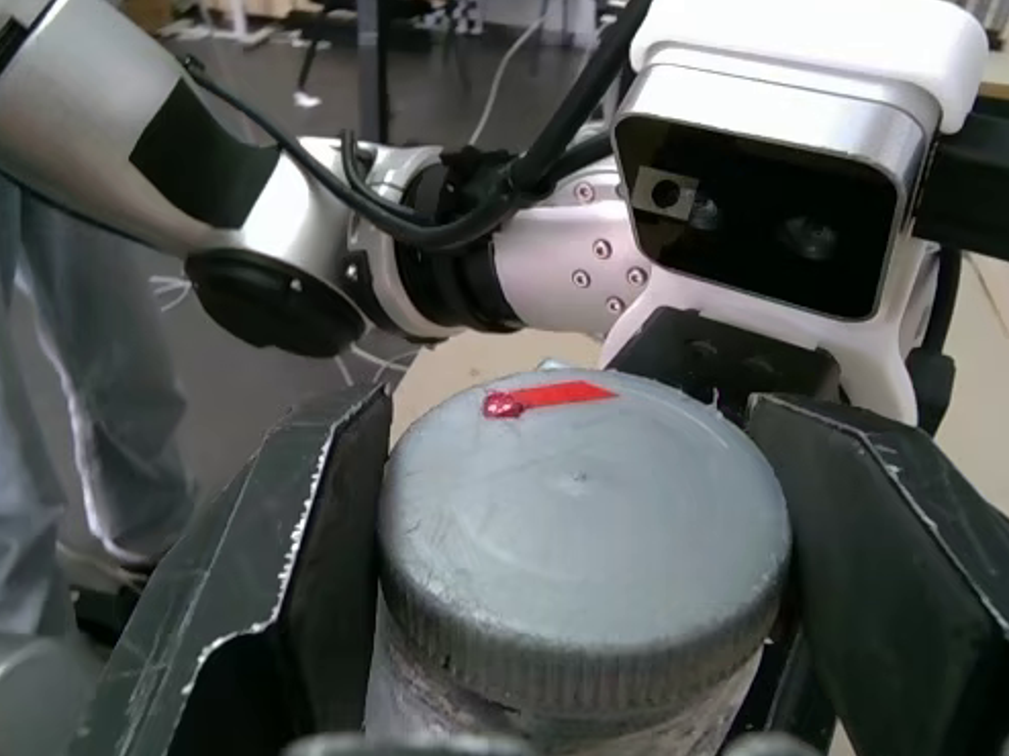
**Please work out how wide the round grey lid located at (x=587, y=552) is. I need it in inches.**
1.6 inches.

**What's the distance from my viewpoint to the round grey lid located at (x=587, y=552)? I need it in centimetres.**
7.8 centimetres.

